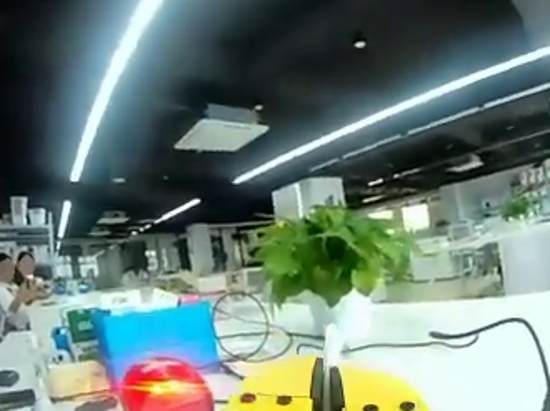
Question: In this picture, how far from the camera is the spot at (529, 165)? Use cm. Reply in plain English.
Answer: From the viewpoint of this photo, the spot at (529, 165) is 428.6 cm away.

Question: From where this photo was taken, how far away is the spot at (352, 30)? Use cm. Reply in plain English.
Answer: The spot at (352, 30) lies at roughly 269.2 cm from the camera.

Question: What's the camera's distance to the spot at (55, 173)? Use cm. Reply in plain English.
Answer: The range from the camera to the spot at (55, 173) is 486.3 cm.

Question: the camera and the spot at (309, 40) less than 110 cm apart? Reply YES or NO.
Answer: NO

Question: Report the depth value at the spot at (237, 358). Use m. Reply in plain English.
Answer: Measured from the camera, the spot at (237, 358) is 0.713 m away.

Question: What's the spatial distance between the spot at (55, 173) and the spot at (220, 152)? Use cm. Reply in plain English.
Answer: Straight-line distance, the spot at (55, 173) to the spot at (220, 152): 279.3 cm.

